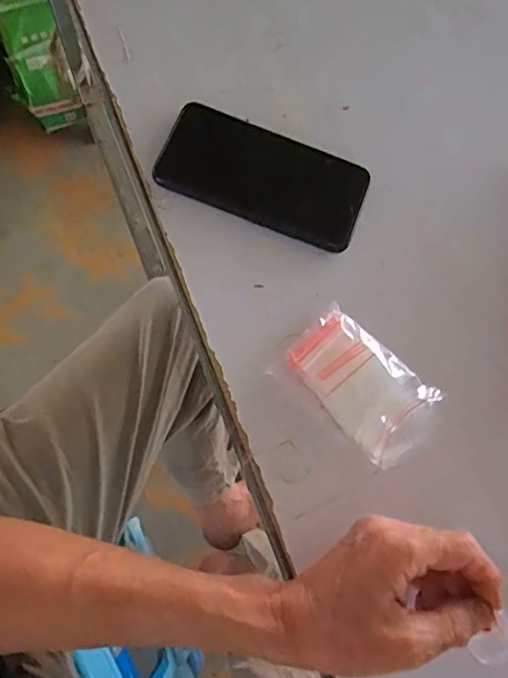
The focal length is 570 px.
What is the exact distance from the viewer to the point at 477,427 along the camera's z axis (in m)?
0.42

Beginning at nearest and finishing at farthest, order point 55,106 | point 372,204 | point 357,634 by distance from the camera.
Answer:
point 357,634 → point 372,204 → point 55,106

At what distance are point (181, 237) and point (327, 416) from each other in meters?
0.17

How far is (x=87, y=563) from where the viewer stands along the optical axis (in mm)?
324

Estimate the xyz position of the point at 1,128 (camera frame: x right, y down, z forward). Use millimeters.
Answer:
(-586, -488, 1315)

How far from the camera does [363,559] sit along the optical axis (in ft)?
1.03

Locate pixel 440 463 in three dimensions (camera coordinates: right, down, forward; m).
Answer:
(0.132, 0.088, 0.399)

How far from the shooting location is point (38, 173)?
4.340 ft

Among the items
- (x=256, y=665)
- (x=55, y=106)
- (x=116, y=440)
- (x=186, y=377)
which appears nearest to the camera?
(x=116, y=440)

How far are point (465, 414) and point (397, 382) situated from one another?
0.207ft

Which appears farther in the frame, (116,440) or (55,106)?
(55,106)

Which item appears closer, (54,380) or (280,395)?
(280,395)

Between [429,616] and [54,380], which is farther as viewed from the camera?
[54,380]

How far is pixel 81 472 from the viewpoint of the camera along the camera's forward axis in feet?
1.69

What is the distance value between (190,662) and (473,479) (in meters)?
0.75

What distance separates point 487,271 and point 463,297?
0.03 meters

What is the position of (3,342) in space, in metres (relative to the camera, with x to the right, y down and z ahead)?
(-0.510, 0.007, 1.147)

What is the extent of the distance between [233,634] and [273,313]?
0.22 metres

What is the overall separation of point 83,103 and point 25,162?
0.732 feet

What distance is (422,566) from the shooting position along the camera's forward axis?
0.31m

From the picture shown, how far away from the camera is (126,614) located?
318mm

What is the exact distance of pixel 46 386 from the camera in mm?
562

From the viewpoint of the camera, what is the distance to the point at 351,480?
0.40 metres
